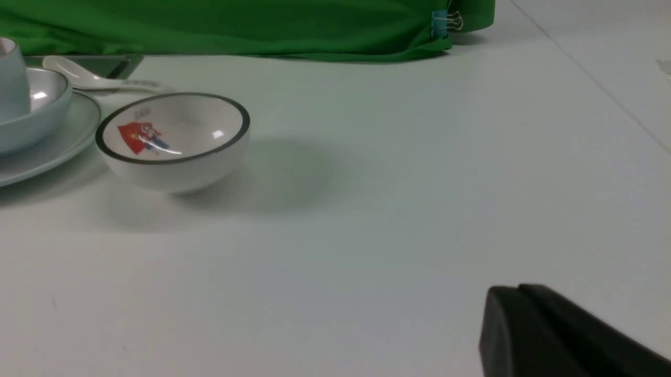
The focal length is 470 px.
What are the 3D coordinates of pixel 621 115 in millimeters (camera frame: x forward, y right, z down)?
(507, 292, -87)

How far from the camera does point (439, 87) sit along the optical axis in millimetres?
559

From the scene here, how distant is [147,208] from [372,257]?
178 mm

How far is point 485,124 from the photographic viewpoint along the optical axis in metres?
0.486

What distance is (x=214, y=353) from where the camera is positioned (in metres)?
0.263

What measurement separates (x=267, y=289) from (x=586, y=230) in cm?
23.6

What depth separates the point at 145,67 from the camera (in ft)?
1.919

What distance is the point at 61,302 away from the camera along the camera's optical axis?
0.290 meters

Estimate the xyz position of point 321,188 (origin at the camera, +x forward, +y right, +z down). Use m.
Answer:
(0.391, -0.020, -0.007)

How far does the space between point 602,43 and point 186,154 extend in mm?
614

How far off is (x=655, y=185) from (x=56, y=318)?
453 millimetres

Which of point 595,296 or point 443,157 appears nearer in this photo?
point 595,296

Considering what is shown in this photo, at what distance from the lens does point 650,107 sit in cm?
52.1

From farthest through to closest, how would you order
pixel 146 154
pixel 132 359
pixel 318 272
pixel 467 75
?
pixel 467 75 → pixel 146 154 → pixel 318 272 → pixel 132 359

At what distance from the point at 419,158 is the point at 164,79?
32.3 centimetres

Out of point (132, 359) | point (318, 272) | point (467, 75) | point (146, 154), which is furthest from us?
point (467, 75)

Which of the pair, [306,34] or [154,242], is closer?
[154,242]

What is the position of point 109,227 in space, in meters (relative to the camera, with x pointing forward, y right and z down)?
(0.347, -0.172, 0.022)

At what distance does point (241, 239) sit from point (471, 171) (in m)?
0.205

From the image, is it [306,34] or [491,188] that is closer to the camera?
[491,188]

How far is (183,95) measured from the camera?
1.307 ft

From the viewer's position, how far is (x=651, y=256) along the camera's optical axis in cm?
33.1

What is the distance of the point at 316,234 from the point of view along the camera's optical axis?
0.345 m
